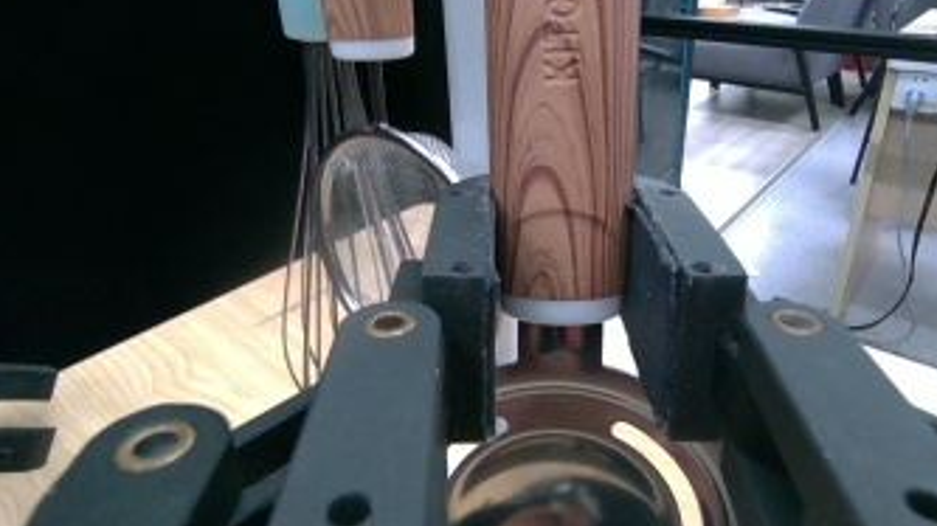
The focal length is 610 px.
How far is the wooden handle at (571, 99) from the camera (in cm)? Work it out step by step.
True size ≈ 2.3 cm
Endpoints: (488, 99), (637, 99)
Size in the image = 637 - 488 = 149 px
Depth = focal length × true size / size in the image = 610 × 2.3 / 149 = 9.4 cm
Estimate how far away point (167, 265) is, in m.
1.162
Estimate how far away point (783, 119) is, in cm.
319.8
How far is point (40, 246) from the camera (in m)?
0.987
